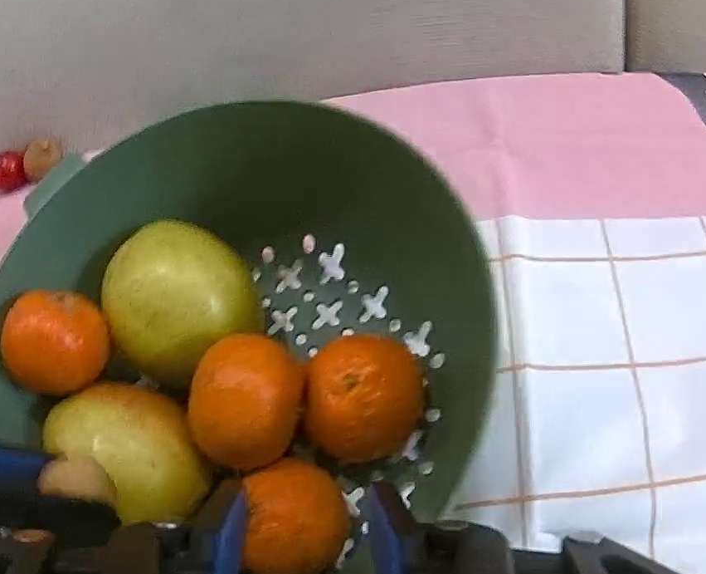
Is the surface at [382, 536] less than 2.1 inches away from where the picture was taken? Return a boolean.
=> false
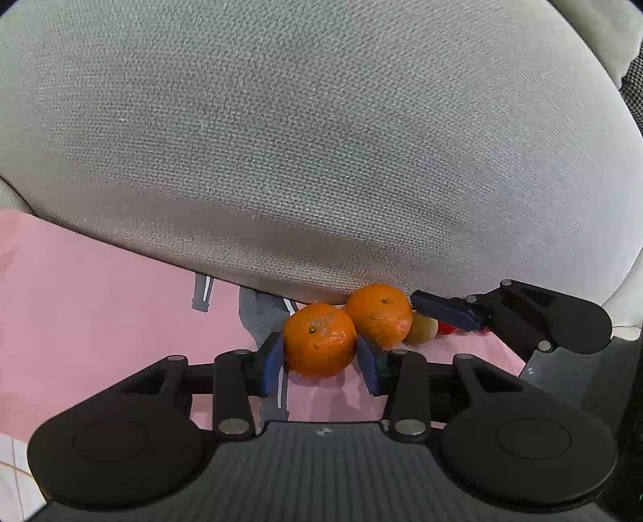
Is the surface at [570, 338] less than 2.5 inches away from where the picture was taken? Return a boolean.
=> false
